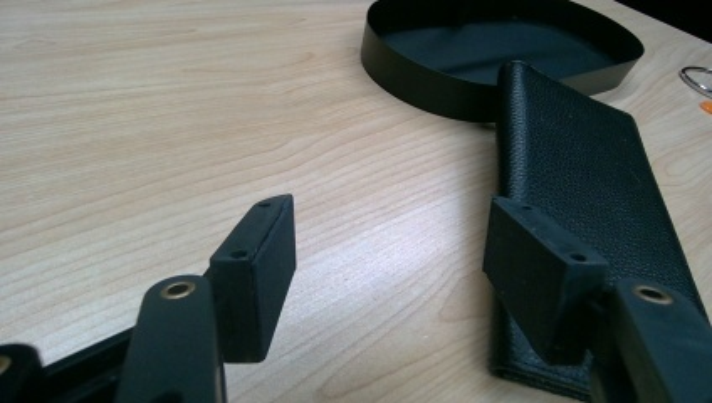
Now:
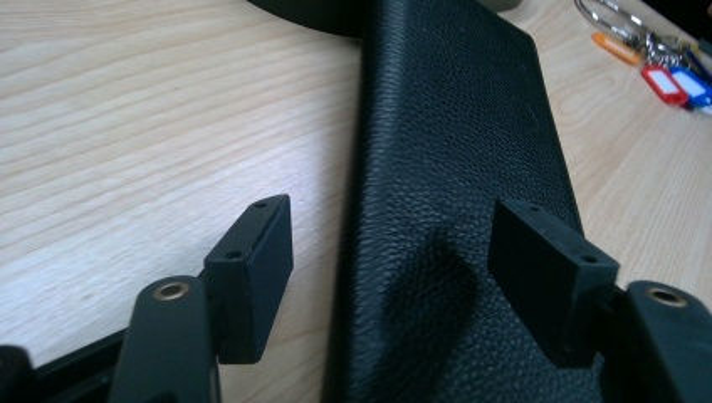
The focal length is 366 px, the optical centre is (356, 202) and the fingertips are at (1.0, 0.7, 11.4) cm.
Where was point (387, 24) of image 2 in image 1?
[515, 117]
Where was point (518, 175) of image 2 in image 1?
[623, 220]
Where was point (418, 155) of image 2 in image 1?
[545, 203]
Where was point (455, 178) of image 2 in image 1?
[573, 220]
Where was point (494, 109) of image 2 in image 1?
[600, 173]
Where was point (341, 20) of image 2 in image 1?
[473, 111]
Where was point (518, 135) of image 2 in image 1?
[622, 191]
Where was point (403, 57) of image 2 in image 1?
[528, 139]
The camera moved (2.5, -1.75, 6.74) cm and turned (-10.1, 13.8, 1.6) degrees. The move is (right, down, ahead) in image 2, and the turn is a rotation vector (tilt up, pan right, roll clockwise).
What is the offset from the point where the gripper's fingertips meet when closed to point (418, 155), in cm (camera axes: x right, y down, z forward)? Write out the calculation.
Same point in image 1: (545, 203)
Lens distortion: small
Corrected for the turn = (545, 203) rotated by (10.1, -13.8, -1.6) degrees = (445, 137)
Disparity in x = 445 - 418 = 27 px
Pixels from centre = 445 - 356 = 89 px
Depth = (focal length × move right - pixels from centre × move ahead) / disparity = (366 × 2.5 - 89 × 6.74) / 27 = (915 - 599.86) / 27 = 315.14 / 27 = 11.7 cm
Right of the camera = (x - centre x) × depth / focal length = (418 - 356) × 11.7 / 366 = 2.0 cm
Down from the camera = (y - centre y) × depth / focal length = (155 - 202) × 11.7 / 366 = -1.5 cm
Offset = (right, down, depth) - fingertips = (2.0, -1.5, 11.7) - (1.0, 0.7, 11.4) = (1.0, -2.2, 0.3) cm
Between the fingers? no
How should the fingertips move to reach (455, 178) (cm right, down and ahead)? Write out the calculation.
Same point in image 1: (573, 220)
Lens distortion: small
Corrected for the turn = (573, 220) rotated by (10.1, -13.8, -1.6) degrees = (467, 152)
Disparity in y = 152 - 178 = -26 px
Pixels from centre = 152 - 202 = -50 px
Depth = (focal length × move down - pixels from centre × move ahead) / disparity = (366 × (-1.75) - (-50) × 6.74) / (-26) = (-640.5 - (-337)) / (-26) = -303.5 / (-26) = 11.7 cm
Right of the camera = (x - centre x) × depth / focal length = (455 - 356) × 11.7 / 366 = 3.2 cm
Down from the camera = (y - centre y) × depth / focal length = (178 - 202) × 11.7 / 366 = -0.8 cm
Offset = (right, down, depth) - fingertips = (3.2, -0.8, 11.7) - (1.0, 0.7, 11.4) = (2.2, -1.5, 0.3) cm
Between the fingers? maybe
